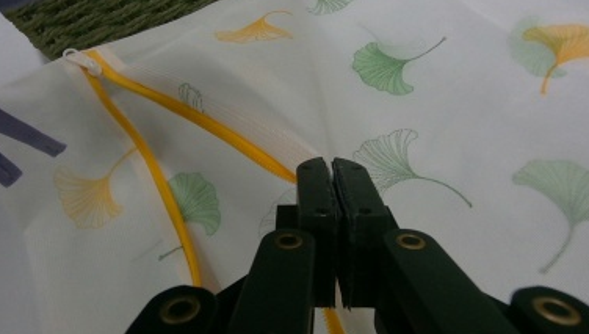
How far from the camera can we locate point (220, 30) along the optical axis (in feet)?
0.852

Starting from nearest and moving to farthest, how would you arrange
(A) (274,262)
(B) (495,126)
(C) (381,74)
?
(A) (274,262), (B) (495,126), (C) (381,74)

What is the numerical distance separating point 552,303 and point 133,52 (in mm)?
278

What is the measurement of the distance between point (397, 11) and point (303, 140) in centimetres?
13.1

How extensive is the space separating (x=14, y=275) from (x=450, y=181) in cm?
24.8

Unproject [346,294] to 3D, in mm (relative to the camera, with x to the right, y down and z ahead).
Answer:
(13, 30, 81)

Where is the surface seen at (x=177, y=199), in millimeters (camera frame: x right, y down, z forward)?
(-68, 19, 200)

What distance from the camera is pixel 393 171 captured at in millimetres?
182

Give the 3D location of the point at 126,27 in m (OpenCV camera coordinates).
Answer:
(-0.122, -0.101, 0.247)

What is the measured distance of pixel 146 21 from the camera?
0.252 meters

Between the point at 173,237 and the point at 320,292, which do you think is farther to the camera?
the point at 173,237

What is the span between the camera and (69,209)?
214mm

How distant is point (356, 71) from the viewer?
0.227m

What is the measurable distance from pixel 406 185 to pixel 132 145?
17.8 centimetres

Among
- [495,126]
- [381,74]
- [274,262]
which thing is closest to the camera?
[274,262]

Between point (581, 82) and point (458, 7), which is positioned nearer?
point (581, 82)

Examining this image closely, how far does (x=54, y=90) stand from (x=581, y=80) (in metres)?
0.361

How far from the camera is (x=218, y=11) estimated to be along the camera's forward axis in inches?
10.60

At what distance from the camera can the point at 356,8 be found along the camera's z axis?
26.2 cm

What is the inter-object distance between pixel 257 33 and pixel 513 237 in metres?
0.212

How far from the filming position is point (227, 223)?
0.185 meters

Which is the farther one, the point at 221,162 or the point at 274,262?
the point at 221,162

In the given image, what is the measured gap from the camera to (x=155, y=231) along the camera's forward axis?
19.2cm
